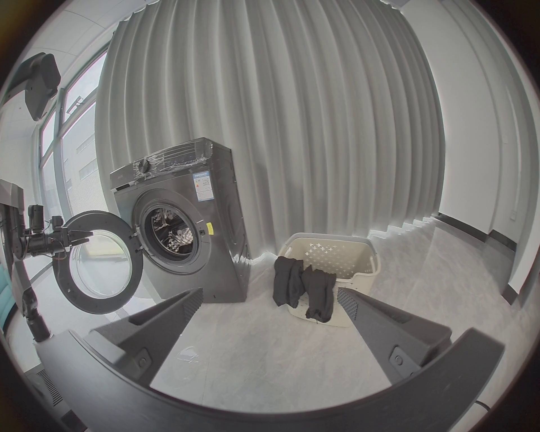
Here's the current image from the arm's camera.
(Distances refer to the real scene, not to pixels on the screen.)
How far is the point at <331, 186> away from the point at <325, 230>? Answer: 13.7 in.
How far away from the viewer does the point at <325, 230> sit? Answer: 43.7 in.
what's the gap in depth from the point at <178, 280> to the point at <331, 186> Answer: 11.7 in.
